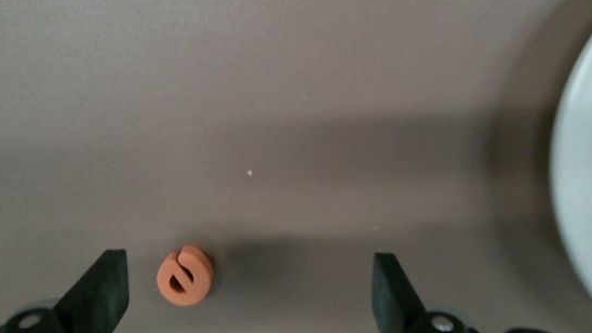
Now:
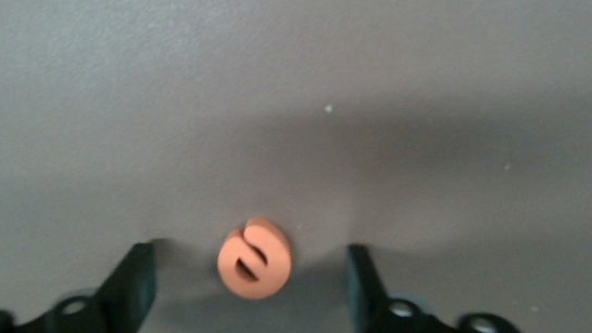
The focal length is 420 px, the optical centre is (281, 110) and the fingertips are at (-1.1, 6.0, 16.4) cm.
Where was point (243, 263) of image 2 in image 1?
[176, 279]
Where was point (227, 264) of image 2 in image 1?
[163, 279]
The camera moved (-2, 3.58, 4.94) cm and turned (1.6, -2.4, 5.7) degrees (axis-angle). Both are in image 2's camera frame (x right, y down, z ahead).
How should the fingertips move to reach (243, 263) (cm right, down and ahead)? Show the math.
In image 1: (176, 279)
Lens distortion: small
With the camera's turn undone = (176, 279) rotated by (-1.6, 2.4, -5.7) degrees = (211, 300)
Parallax in y = 300 - 263 = 37 px
Pixels from centre = 300 - 110 = 190 px
Depth = (focal length * move down - pixels from centre * move ahead) / parallax = (420 * 3.58 - 190 * 4.94) / 37 = (1503.6 - 938.6) / 37 = 565 / 37 = 15.3 cm
Right of the camera = (x - centre x) * depth / focal length = (243 - 281) * 15.3 / 420 = -1.4 cm
Down from the camera = (y - centre y) * depth / focal length = (263 - 110) * 15.3 / 420 = 5.6 cm
Offset = (right, down, depth) - fingertips = (-1.4, 5.6, 15.3) - (-1.1, 6.0, 16.4) = (-0.3, -0.4, -1.1) cm
If I closed now, would that point be between the fingertips? yes
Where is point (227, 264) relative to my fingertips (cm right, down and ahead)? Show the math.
In image 1: (163, 279)
Lens distortion: small
With the camera's turn undone = (163, 279) rotated by (-1.6, 2.4, -5.7) degrees = (198, 301)
Parallax in y = 301 - 264 = 37 px
Pixels from centre = 301 - 110 = 191 px
Depth = (focal length * move down - pixels from centre * move ahead) / parallax = (420 * 3.58 - 191 * 4.94) / 37 = (1503.6 - 943.54) / 37 = 560.06 / 37 = 15.1 cm
Right of the camera = (x - centre x) * depth / focal length = (227 - 281) * 15.1 / 420 = -1.9 cm
Down from the camera = (y - centre y) * depth / focal length = (264 - 110) * 15.1 / 420 = 5.5 cm
Offset = (right, down, depth) - fingertips = (-1.9, 5.5, 15.1) - (-1.1, 6.0, 16.4) = (-0.8, -0.5, -1.3) cm
If I closed now, would that point be between the fingertips? yes
